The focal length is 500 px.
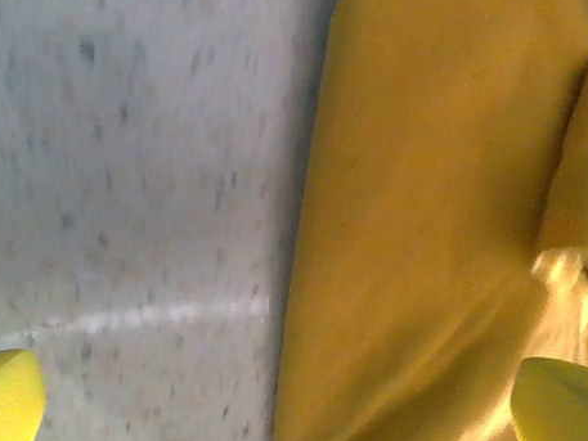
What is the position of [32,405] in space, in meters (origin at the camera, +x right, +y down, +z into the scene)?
(-0.048, 0.034, 0.091)

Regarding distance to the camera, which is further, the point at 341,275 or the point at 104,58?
the point at 341,275

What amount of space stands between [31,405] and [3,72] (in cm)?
6.9

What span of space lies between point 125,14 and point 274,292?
0.082m

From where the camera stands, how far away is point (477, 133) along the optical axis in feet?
0.443

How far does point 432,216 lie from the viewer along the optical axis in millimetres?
138

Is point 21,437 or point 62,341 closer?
point 21,437

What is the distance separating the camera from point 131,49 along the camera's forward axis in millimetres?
113

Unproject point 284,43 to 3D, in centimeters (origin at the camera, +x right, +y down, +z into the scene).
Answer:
(-0.2, -4.5, 12.6)

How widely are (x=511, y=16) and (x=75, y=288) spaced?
131 millimetres

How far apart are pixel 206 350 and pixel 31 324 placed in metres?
0.046

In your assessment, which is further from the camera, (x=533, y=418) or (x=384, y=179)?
(x=384, y=179)

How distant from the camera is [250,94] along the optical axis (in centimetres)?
12.6

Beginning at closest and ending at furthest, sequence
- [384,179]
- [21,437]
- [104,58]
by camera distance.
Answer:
[21,437] → [104,58] → [384,179]

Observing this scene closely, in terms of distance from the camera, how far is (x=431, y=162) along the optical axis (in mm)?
134

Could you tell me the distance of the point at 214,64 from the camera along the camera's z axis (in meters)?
0.121

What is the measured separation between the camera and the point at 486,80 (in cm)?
13.2

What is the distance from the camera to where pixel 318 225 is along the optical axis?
13.3 centimetres

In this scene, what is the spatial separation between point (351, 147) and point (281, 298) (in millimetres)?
48

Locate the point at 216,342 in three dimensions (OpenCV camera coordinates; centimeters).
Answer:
(-2.2, 3.4, 14.0)

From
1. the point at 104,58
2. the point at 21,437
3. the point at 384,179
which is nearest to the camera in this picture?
the point at 21,437

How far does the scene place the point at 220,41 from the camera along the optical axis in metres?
0.120

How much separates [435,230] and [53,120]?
0.101 metres
